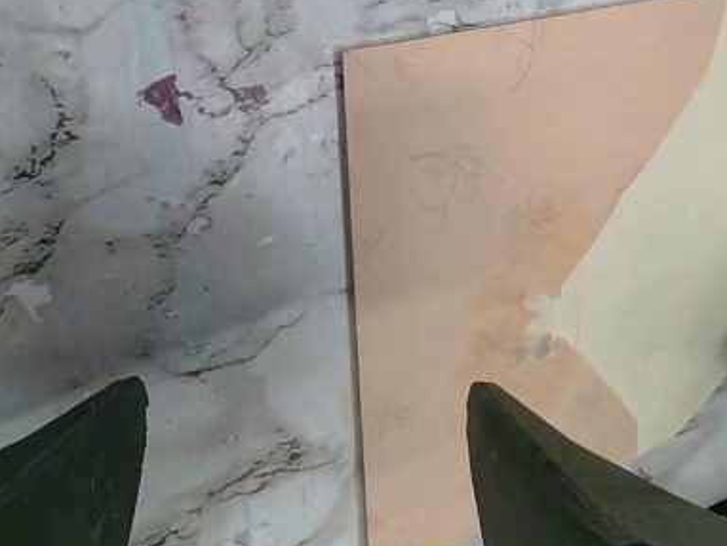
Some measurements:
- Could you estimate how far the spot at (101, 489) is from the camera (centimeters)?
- 11.7 cm
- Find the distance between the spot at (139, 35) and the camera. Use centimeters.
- 13.4 cm
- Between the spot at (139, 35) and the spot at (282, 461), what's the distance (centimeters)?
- 11.1 cm
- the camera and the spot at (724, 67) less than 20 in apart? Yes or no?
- Yes
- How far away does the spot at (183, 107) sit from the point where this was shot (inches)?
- 5.6 in
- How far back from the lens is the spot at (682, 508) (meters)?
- 0.087 m
